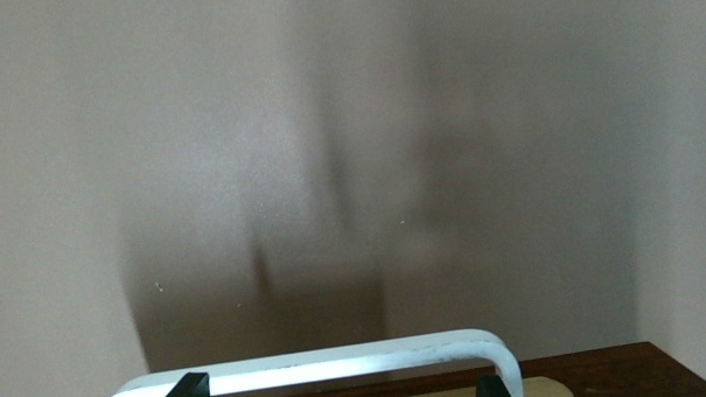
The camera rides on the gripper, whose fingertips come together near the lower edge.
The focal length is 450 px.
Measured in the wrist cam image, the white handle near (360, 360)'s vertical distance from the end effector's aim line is 0.007 m up.
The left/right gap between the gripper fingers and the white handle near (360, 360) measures 0.006 m to the right.
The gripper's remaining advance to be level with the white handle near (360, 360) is 0.007 m.
